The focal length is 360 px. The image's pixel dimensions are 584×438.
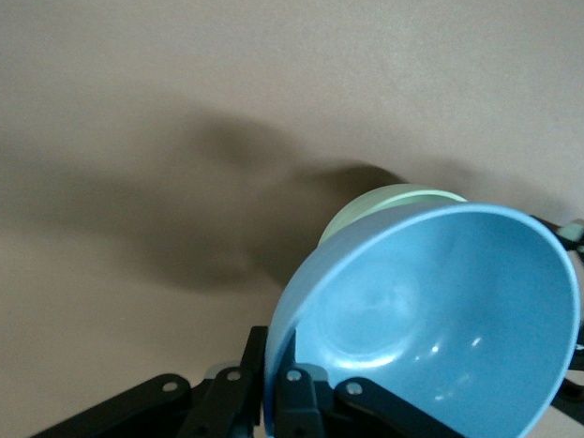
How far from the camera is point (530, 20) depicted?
249 millimetres

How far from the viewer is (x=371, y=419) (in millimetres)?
97

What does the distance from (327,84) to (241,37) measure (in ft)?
0.201

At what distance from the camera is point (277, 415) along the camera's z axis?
92 millimetres

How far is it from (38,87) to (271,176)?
0.478 ft

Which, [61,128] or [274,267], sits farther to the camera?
[274,267]

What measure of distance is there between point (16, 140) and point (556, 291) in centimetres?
29.6

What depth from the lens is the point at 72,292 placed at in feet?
0.874

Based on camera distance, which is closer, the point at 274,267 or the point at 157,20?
the point at 157,20

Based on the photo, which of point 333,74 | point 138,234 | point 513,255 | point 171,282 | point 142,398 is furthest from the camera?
point 171,282

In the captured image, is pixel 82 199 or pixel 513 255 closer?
pixel 513 255

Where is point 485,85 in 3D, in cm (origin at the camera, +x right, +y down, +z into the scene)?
(14.1, -9.7, 26.3)

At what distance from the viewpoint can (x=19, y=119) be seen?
0.689 ft

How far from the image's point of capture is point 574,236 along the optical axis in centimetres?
23.8

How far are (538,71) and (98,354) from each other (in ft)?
1.343

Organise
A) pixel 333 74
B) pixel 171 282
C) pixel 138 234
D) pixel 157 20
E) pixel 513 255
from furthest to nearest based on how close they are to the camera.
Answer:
pixel 171 282
pixel 138 234
pixel 333 74
pixel 157 20
pixel 513 255

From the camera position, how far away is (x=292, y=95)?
238 millimetres

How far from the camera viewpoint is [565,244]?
0.801 feet

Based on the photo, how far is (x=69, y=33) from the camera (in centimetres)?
19.7

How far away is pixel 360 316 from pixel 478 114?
0.605 ft

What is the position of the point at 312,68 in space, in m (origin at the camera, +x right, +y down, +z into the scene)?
(0.013, -0.096, 0.233)

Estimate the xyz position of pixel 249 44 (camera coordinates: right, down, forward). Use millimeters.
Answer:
(-25, -105, 219)

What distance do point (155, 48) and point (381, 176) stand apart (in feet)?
0.577
